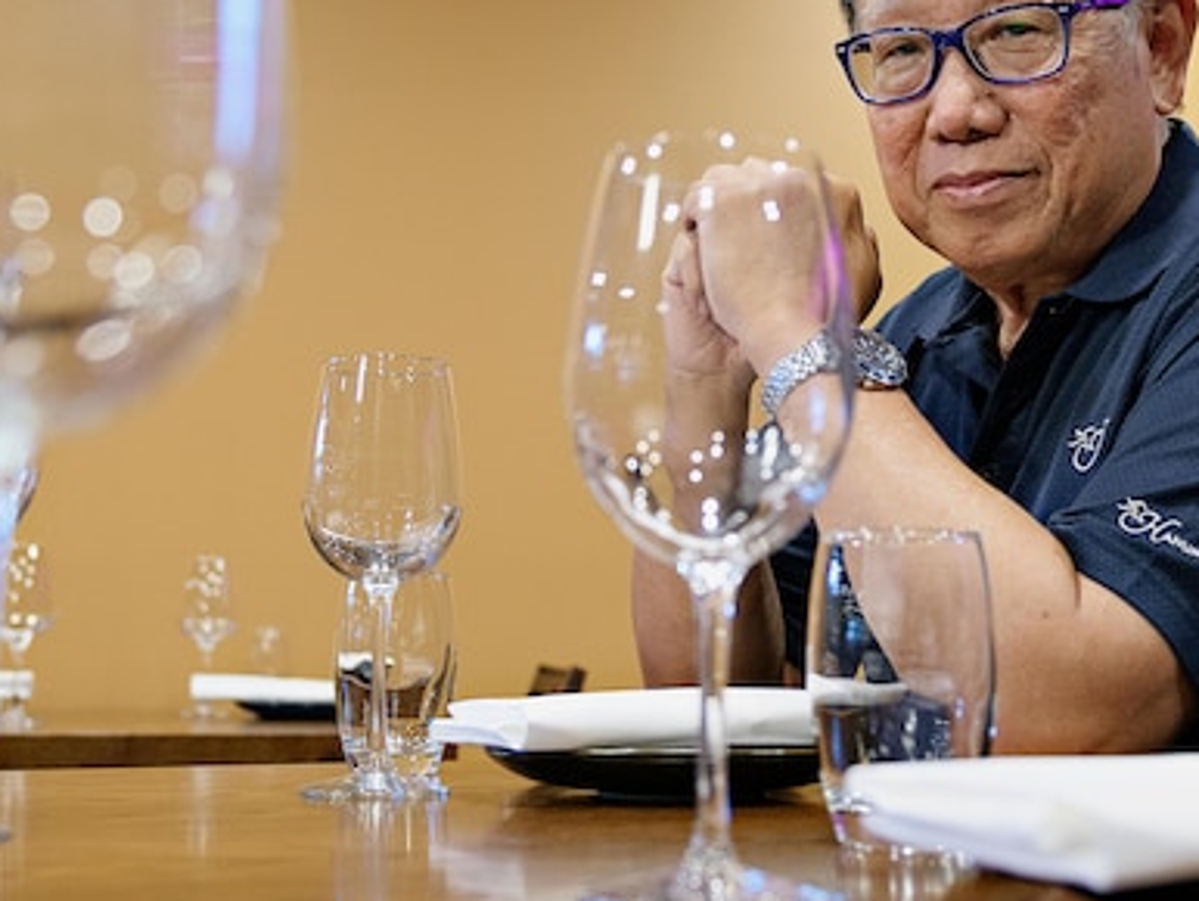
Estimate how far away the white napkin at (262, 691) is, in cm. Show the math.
Endpoints: (187, 686), (336, 694)
Real size ≈ 23.7 cm
Size in the image = √((336 - 187)² + (694 - 686)²) = 149 px
Focal length ≈ 1830 px
Depth = focal length · real size / size in the image = 1830 · 23.7 / 149 = 291.1 cm
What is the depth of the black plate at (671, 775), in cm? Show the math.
Endpoints: (494, 763), (819, 760)
Real size ≈ 17.3 cm
Size in the image = √((819 - 494)² + (763 - 760)²) = 325 px
Depth = focal length · real size / size in the image = 1830 · 17.3 / 325 = 97.4 cm
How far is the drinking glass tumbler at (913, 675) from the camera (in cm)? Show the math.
Endpoints: (900, 529), (900, 862)
Real size ≈ 13.8 cm
Size in the image = 862 - 529 = 333 px
Depth = focal length · real size / size in the image = 1830 · 13.8 / 333 = 75.8 cm
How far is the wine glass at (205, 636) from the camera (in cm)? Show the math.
Endpoints: (208, 552), (208, 718)
Real size ≈ 32.6 cm
Size in the image = 718 - 552 = 166 px
Depth = focal length · real size / size in the image = 1830 · 32.6 / 166 = 359.4 cm
